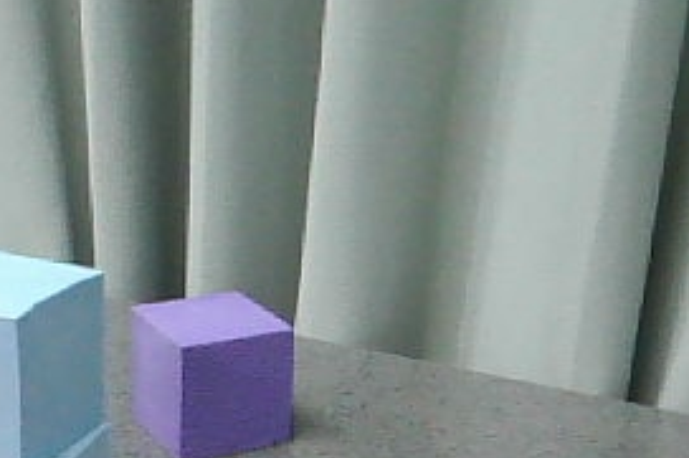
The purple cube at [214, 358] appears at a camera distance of 57.0 cm.
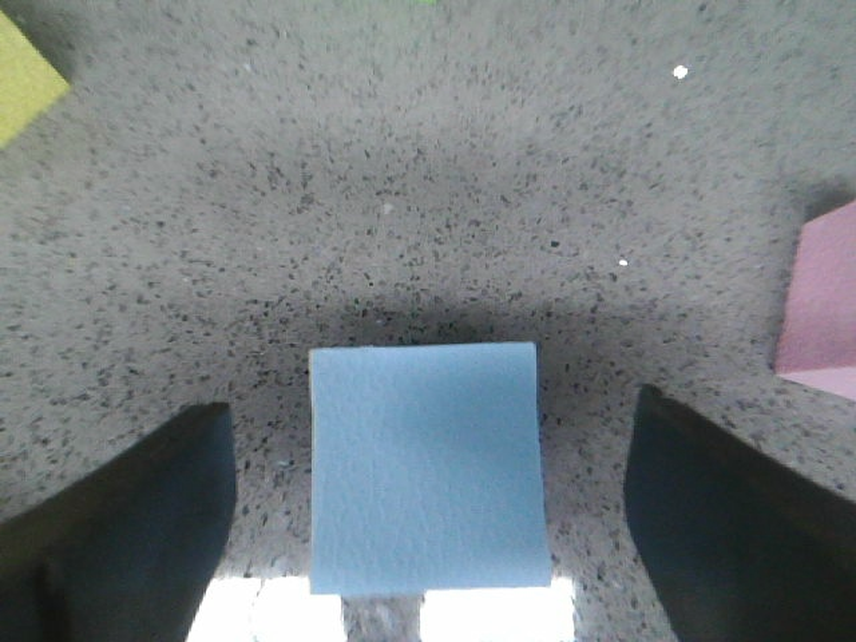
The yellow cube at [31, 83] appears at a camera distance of 22.7 cm.
